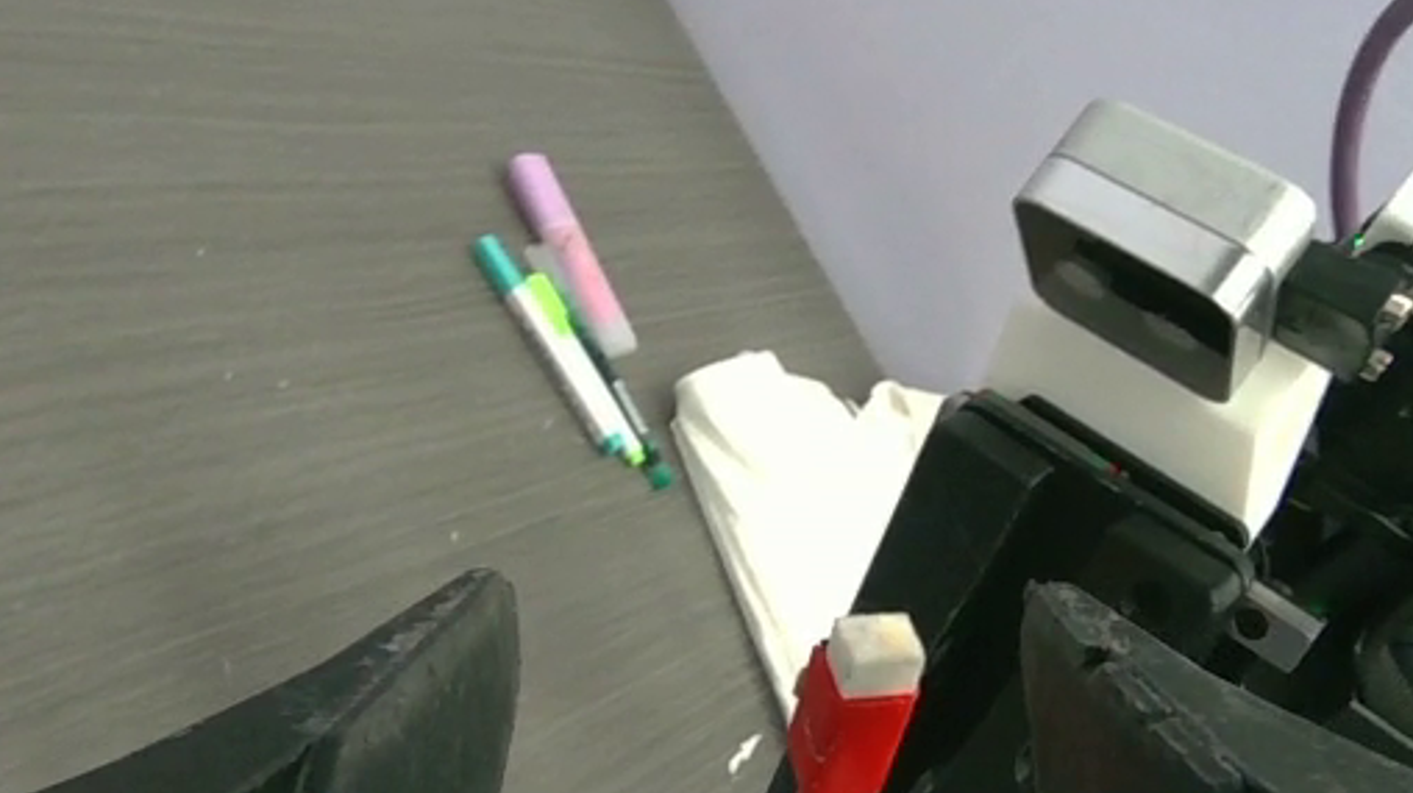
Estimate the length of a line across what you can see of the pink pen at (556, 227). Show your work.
Real span ≈ 11.9 cm
Edge pixels: (518, 154), (621, 354)
Apparent span = sqrt((621 - 518)^2 + (354 - 154)^2) = 225 px
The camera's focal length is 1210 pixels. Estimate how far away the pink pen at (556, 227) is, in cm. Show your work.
Depth = focal length * real span / apparent span = 1210 * 11.9 / 225 = 64.0 cm
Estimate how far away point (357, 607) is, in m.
0.455
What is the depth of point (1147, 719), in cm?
9.8
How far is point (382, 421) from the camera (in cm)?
50.4
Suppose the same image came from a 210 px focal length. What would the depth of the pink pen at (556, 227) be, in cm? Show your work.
Depth = focal length * real span / apparent span = 210 * 11.9 / 225 = 11.1 cm
